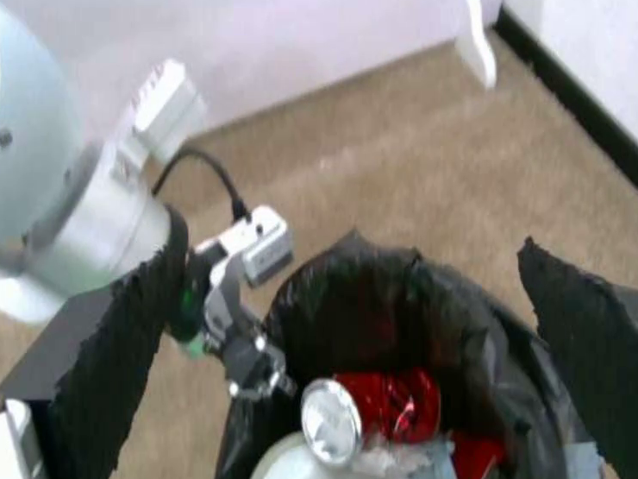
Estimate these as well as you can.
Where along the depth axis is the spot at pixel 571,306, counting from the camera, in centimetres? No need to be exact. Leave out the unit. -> 10
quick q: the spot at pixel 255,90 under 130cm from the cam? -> yep
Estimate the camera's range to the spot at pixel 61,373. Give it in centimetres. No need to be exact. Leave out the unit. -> 7
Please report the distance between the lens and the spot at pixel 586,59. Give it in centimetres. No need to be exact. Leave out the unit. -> 79
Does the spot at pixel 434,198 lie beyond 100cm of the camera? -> nope
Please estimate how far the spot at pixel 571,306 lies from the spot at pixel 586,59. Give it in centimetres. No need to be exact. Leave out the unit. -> 86
